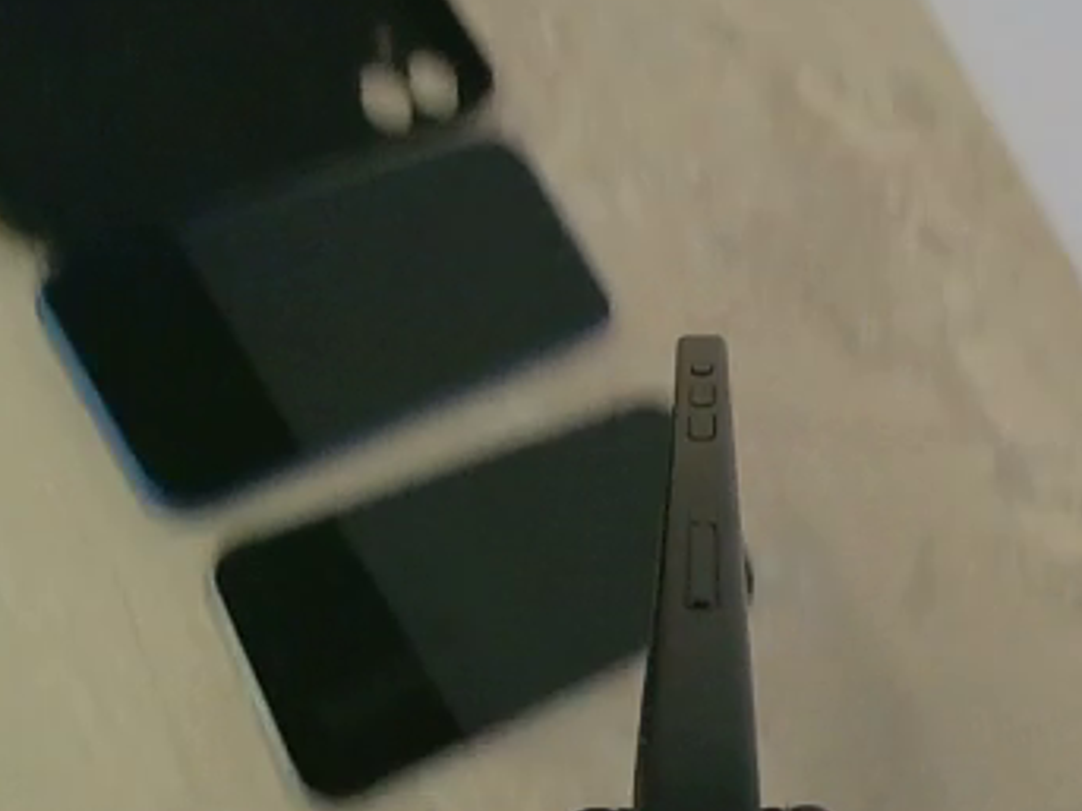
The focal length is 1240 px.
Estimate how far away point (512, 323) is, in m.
0.353
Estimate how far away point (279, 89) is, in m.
0.341
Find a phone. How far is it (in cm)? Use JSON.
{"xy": [399, 626], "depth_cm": 30.7}
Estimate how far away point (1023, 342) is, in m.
0.495
